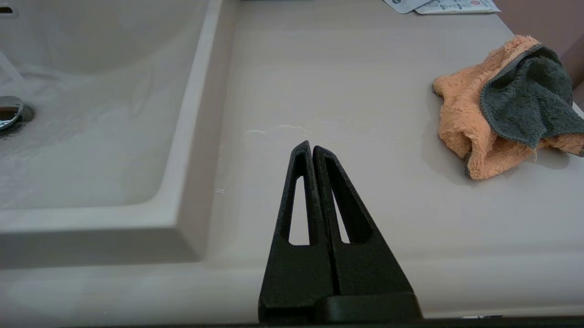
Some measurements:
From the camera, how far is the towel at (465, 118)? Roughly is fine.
It's 0.25 m away.

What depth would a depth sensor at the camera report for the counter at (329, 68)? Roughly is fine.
0.34 m, roughly.

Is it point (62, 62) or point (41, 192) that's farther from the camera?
It would be point (62, 62).

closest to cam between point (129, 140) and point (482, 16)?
Point (129, 140) is closer to the camera.

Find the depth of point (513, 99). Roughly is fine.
It's roughly 0.25 m from the lens.

